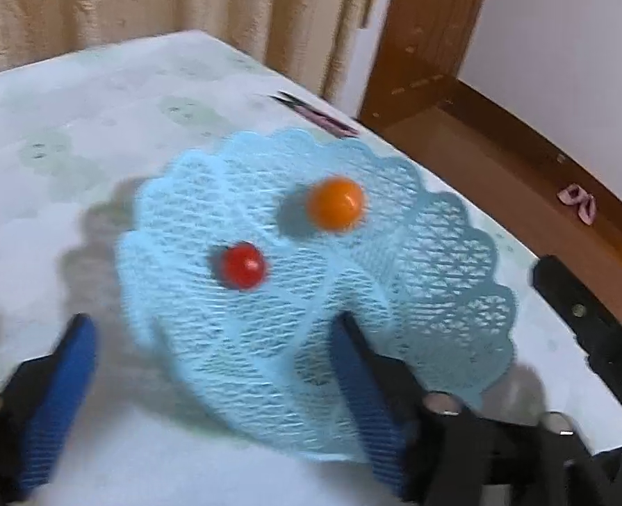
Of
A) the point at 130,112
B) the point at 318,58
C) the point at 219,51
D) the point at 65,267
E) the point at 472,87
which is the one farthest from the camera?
the point at 472,87

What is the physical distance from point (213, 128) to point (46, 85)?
0.604ft

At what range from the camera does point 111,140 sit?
31.6 centimetres

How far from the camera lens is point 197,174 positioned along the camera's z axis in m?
0.246

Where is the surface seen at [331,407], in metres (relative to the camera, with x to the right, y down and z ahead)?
(0.014, 0.080, 0.213)

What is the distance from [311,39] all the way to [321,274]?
77.7cm

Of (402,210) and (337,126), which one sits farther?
(337,126)

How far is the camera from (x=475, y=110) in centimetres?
231.9

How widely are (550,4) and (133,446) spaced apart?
246.9 centimetres

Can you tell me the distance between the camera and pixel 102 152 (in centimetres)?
30.3

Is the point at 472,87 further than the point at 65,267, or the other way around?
the point at 472,87

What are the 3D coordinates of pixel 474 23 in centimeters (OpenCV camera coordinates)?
(98.6, -122.0, 203.1)

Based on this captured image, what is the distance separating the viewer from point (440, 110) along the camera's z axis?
2.334 meters

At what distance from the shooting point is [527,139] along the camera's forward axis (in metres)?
2.184

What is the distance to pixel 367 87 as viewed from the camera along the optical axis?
157.9cm

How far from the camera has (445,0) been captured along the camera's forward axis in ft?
5.313

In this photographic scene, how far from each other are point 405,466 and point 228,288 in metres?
0.186

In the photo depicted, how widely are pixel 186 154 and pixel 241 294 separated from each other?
8.8cm

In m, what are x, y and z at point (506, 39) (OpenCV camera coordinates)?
(1.150, -1.109, 1.986)

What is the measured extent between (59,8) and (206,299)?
1.862 feet

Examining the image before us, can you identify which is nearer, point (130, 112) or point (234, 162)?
point (234, 162)

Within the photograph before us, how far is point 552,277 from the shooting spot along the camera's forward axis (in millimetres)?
181

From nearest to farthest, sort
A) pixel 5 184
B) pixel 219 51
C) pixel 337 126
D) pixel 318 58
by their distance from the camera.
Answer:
pixel 5 184 < pixel 337 126 < pixel 219 51 < pixel 318 58
